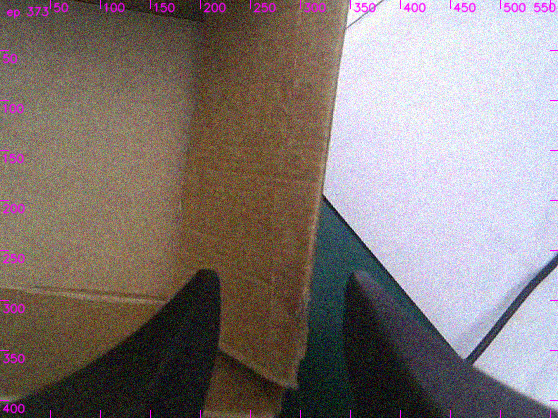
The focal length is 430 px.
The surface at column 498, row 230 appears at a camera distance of 30.8cm.
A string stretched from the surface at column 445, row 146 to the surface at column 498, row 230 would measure 7.1cm.
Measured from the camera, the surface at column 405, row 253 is 29.9cm away.
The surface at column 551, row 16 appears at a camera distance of 31.2cm.
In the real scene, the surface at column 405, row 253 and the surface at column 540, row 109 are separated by 14.3cm, point to point.
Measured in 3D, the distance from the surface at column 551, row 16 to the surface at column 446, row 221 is 16.7cm.
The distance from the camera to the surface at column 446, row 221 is 30.3cm.
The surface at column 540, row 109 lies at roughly 31.1cm from the camera.
